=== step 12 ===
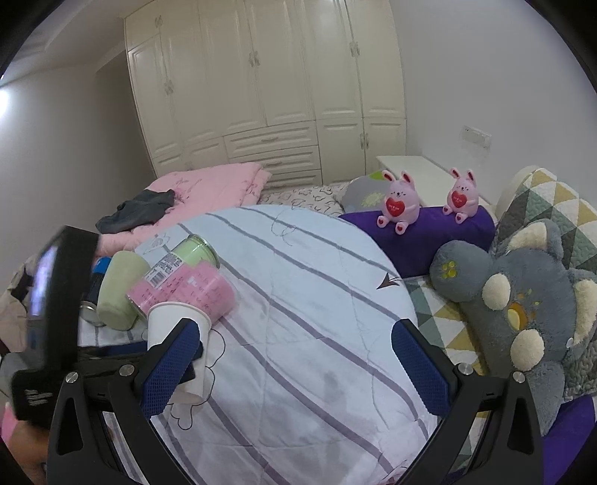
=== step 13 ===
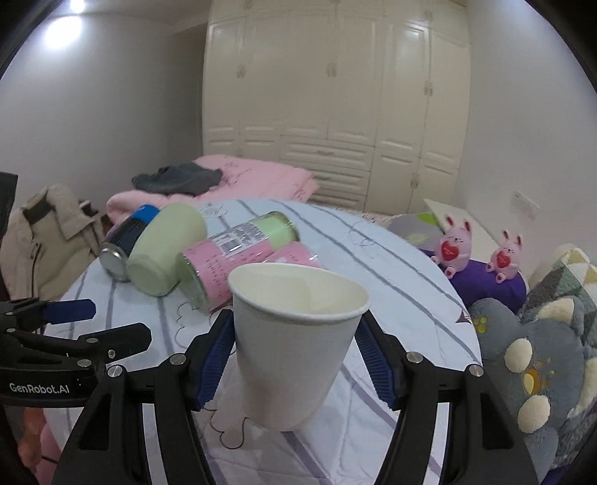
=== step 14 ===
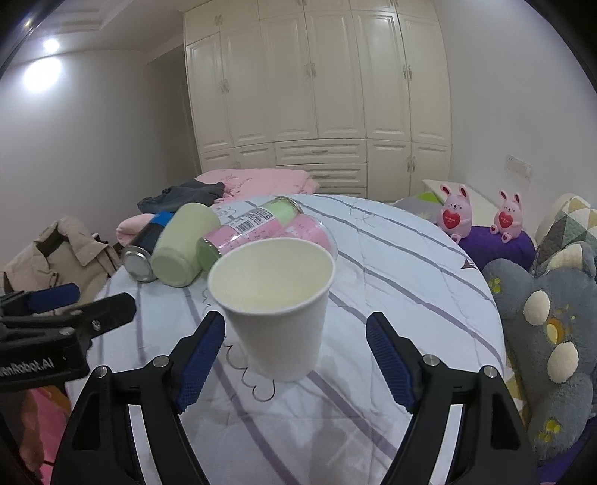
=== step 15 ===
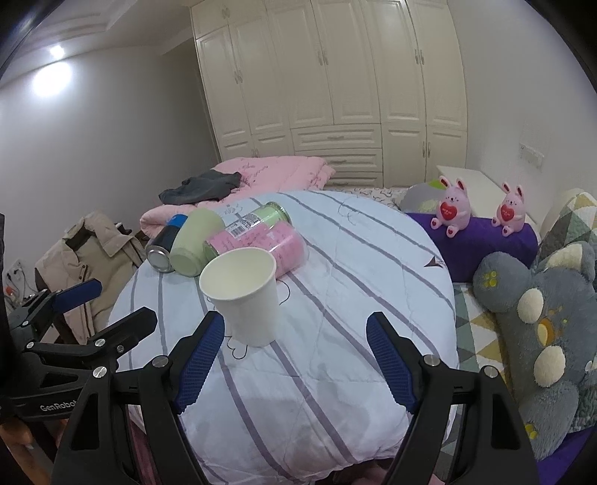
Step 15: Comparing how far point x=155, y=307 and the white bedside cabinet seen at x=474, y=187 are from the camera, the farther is the white bedside cabinet seen at x=474, y=187.
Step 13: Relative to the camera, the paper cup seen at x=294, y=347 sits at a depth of 8.3 cm.
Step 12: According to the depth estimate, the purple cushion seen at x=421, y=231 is 57.7 cm from the camera.
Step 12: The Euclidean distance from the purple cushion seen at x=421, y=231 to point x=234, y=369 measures 58.9 cm.
